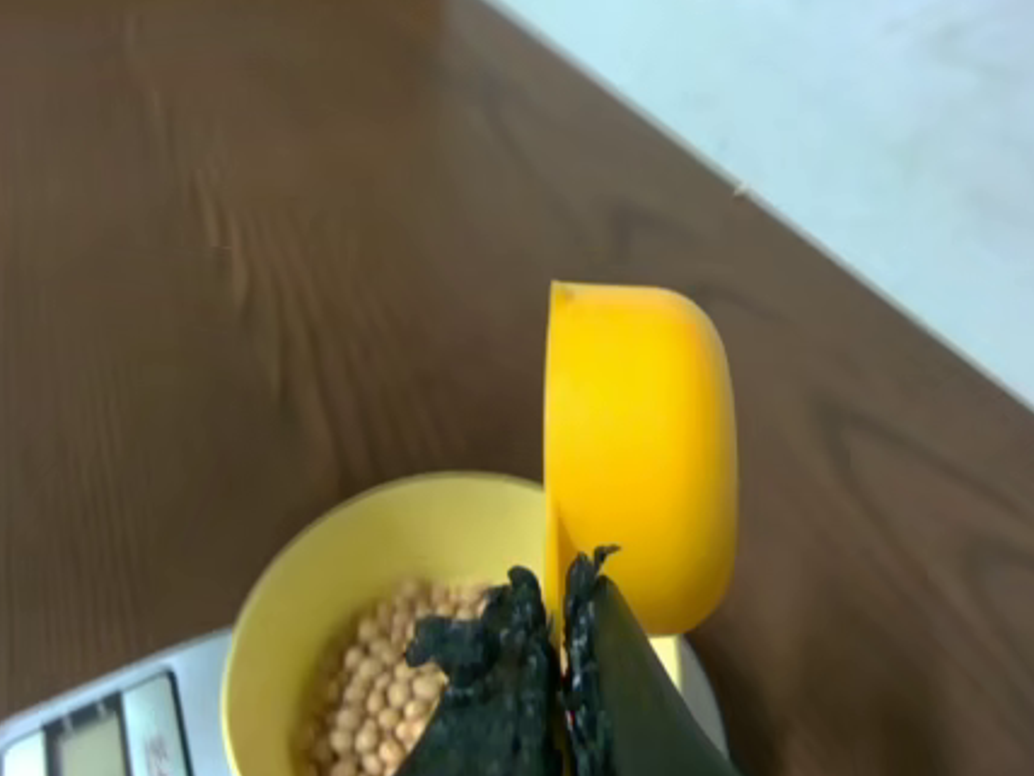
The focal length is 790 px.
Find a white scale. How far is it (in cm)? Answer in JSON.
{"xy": [114, 745], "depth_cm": 24.6}
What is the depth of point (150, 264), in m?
0.457
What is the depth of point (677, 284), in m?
0.473
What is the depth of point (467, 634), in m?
0.083
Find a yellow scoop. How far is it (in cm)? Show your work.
Location: (641, 407)
Edge pixels: (544, 458), (734, 461)
Apparent size = sqrt((734 - 544)^2 + (461 - 458)^2) = 190 px
Physical size: about 2.9 cm
Distance from the camera = focal length * physical size / apparent size = 790 * 2.9 / 190 = 12.1 cm
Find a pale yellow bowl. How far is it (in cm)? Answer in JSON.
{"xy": [440, 528], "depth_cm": 25.6}
